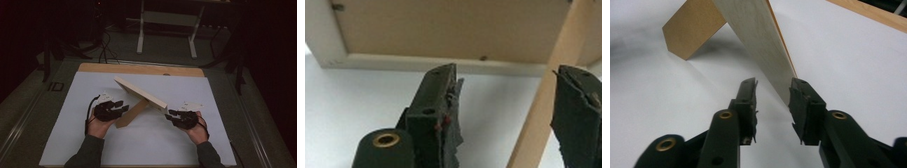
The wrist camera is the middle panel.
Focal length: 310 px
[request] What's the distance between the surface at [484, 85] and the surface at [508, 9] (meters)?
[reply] 0.101 m
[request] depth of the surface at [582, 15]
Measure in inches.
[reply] 6.0 in
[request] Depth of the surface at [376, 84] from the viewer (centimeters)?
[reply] 25.5 cm
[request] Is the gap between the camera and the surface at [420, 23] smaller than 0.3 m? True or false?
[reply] true
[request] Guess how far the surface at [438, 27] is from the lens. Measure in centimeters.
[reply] 20.3 cm
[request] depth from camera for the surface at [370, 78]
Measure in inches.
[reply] 10.1 in
